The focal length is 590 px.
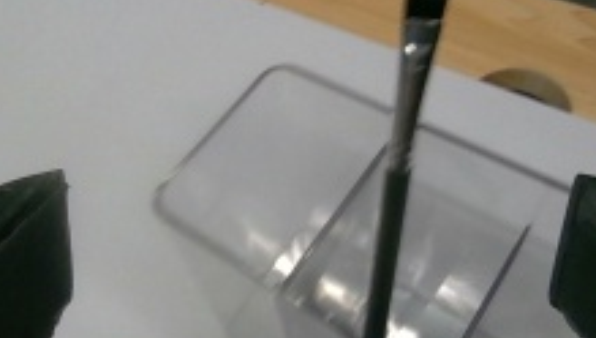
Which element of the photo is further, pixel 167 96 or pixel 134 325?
pixel 167 96

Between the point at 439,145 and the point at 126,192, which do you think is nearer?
the point at 439,145

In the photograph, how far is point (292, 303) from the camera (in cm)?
14.0

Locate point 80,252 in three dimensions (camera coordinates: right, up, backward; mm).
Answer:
(-101, -38, -266)

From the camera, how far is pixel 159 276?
0.256 meters

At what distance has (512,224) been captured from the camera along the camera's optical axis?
16.1 cm

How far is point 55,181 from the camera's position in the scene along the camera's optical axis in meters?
0.085

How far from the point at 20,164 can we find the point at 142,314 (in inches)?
4.49

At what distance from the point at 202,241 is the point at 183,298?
0.356 feet

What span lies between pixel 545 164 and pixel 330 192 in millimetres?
133

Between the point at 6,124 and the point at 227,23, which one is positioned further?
the point at 227,23

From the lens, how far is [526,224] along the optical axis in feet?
0.523

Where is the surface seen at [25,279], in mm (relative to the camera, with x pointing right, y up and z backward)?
(-35, -14, -74)

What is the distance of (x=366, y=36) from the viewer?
35.9 centimetres

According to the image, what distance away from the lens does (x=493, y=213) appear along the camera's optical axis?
0.163 m

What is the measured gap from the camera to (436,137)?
6.37 inches

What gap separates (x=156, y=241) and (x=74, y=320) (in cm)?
4.9
